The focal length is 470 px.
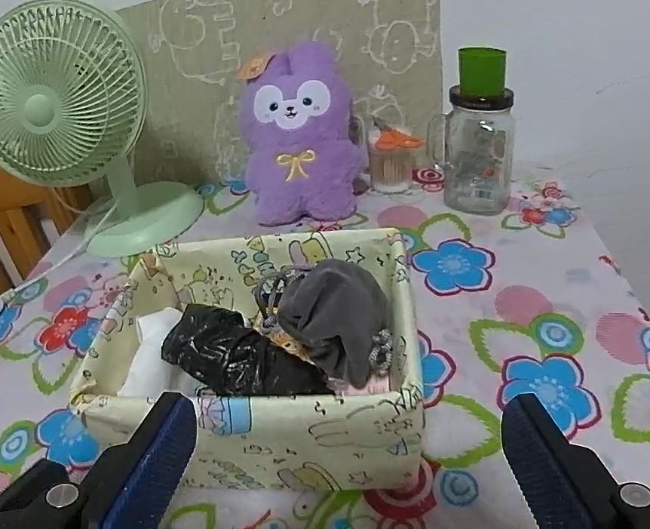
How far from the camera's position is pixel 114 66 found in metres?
0.40

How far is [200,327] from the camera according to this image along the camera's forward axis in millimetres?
278

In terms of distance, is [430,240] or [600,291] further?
[430,240]

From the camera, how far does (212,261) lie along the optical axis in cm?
34.5

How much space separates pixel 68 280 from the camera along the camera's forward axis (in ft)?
1.66

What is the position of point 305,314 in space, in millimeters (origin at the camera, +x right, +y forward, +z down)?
(-11, 254, 27)

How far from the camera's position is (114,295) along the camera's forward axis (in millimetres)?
473

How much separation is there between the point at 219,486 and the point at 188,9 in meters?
0.56

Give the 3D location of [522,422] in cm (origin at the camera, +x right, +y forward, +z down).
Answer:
(4.6, 9.8, 3.7)

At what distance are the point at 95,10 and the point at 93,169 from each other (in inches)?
6.96

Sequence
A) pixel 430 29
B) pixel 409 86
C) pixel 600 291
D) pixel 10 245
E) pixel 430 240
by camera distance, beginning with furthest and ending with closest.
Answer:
pixel 10 245
pixel 409 86
pixel 430 29
pixel 430 240
pixel 600 291

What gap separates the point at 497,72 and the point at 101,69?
39.8 cm

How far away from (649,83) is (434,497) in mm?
629

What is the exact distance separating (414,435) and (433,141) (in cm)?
47.7

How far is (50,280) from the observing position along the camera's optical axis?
51.2 centimetres

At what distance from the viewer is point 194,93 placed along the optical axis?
600 mm

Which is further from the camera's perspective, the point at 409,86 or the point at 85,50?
the point at 409,86

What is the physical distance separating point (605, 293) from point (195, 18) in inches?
22.98

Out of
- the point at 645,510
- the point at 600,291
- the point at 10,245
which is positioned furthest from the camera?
the point at 10,245

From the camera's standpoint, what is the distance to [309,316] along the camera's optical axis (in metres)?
0.26

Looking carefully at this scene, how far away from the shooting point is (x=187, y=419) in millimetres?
109

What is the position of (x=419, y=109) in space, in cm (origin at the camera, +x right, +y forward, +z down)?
(12.5, 58.9, -20.9)

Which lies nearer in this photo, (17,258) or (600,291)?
(600,291)
